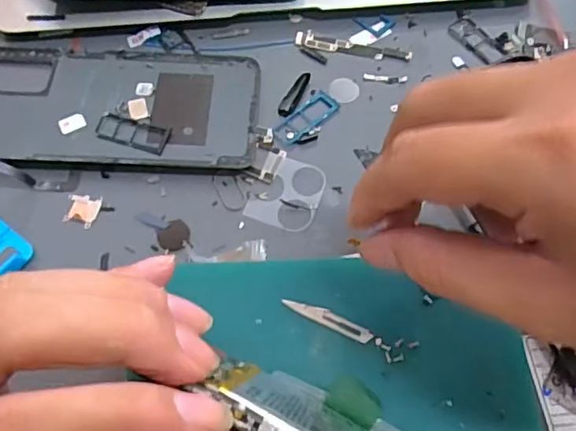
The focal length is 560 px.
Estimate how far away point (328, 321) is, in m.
0.236
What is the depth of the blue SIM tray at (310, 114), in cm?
30.2
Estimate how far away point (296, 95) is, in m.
0.305
